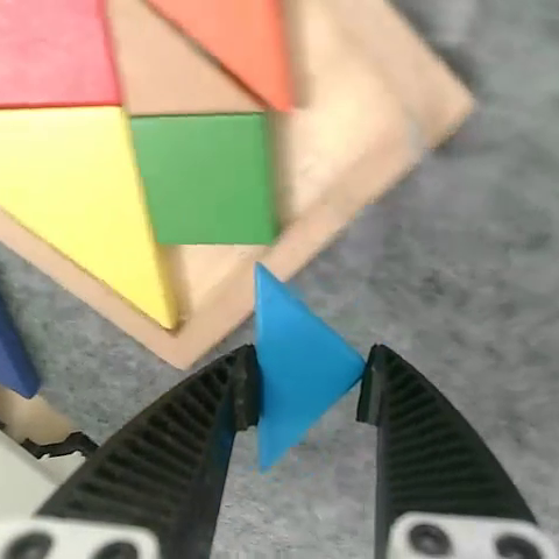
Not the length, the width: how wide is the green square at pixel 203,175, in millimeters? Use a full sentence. The width of the green square at pixel 203,175 is 35 mm.
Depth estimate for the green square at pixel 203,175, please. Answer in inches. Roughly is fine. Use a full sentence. Seen from the camera, the green square at pixel 203,175 lies at a depth of 5 in.
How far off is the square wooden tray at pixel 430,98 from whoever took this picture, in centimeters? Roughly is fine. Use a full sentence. Relative to the camera, the square wooden tray at pixel 430,98 sits at a depth of 13 cm.
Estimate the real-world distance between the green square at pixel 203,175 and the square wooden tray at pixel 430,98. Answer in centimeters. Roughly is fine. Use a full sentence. From the green square at pixel 203,175 to the square wooden tray at pixel 430,98 it is 6 cm.
